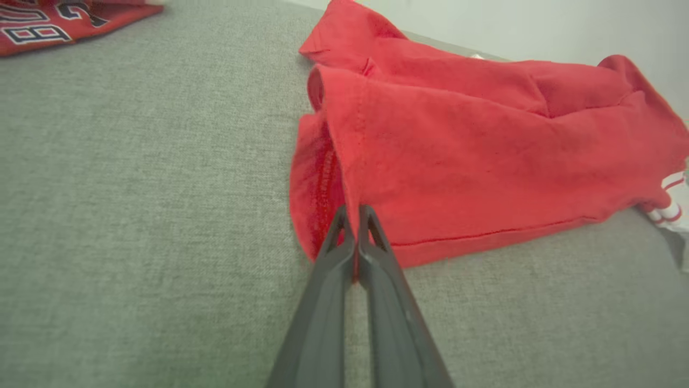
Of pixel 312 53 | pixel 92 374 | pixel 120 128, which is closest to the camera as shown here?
pixel 92 374

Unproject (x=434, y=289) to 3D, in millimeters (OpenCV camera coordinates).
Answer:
(43, 40, 124)

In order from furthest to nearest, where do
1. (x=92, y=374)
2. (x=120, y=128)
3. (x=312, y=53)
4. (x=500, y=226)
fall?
(x=312, y=53) > (x=500, y=226) > (x=120, y=128) > (x=92, y=374)

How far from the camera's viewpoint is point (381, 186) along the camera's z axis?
0.412ft

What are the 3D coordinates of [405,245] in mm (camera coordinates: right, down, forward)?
(30, 20, 129)

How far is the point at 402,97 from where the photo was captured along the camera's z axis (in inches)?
4.86

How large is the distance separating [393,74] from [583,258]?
0.603 feet

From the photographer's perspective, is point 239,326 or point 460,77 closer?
point 239,326

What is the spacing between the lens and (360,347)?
4.08 inches

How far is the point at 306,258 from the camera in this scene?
11.3 centimetres

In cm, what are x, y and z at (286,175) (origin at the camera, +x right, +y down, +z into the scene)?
(-3.0, -1.6, 13.3)

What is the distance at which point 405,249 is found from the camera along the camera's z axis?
12.7 cm

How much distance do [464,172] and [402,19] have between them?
49.3 centimetres

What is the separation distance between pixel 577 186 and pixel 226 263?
8.54 inches

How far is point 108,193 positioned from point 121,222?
0.02 m

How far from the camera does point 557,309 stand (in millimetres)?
139

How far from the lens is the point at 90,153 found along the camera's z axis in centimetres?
11.3

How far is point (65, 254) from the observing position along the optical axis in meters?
0.09

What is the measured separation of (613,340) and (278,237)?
0.19 metres

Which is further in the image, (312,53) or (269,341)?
(312,53)

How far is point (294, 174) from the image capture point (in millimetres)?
127

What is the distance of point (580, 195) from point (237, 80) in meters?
0.24

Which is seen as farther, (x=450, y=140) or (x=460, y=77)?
(x=460, y=77)
